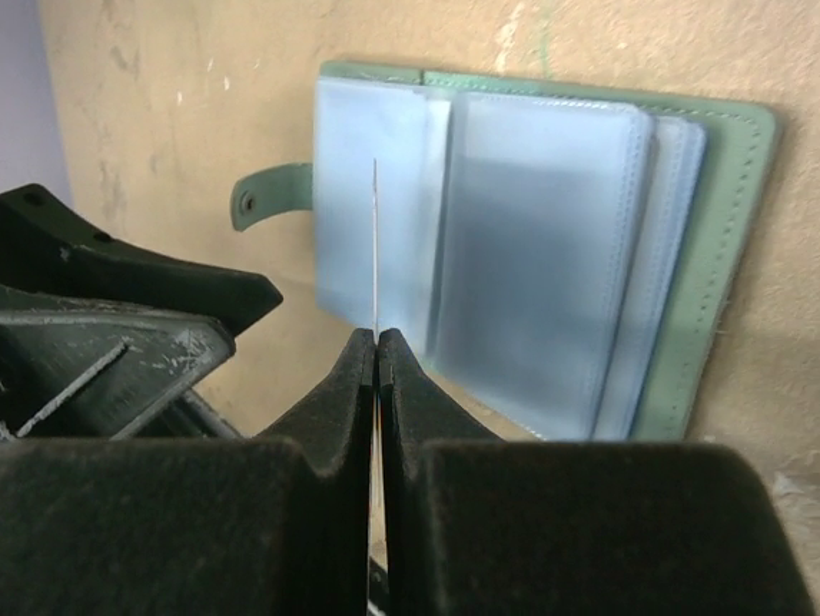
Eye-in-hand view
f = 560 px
So how long's the card holder near column 545, row 196, in centimeters? Probably 9.1 cm.
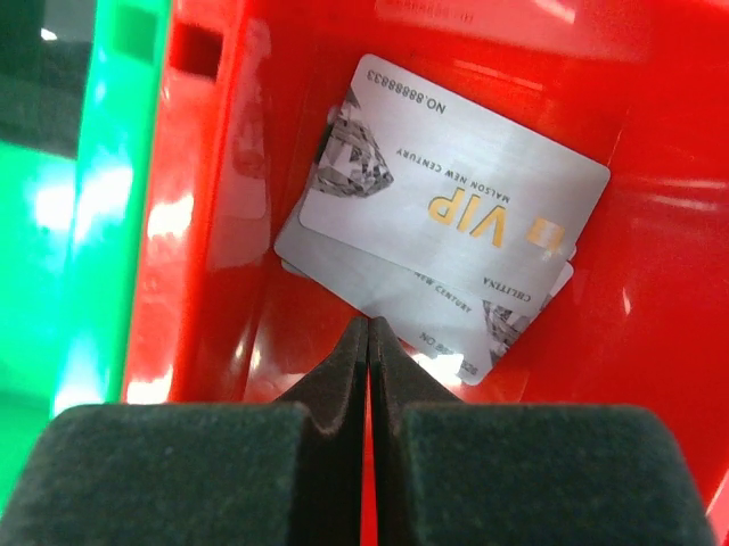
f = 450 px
So how long's the pale VIP card near column 434, row 184, in centimeters? Probably 8.3 cm.
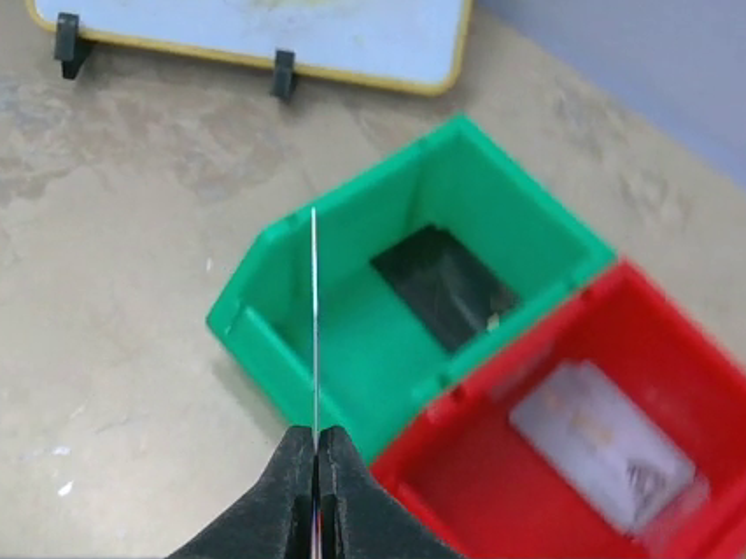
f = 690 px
So how long's the white credit card, in centimeters? Probably 9.3 cm.
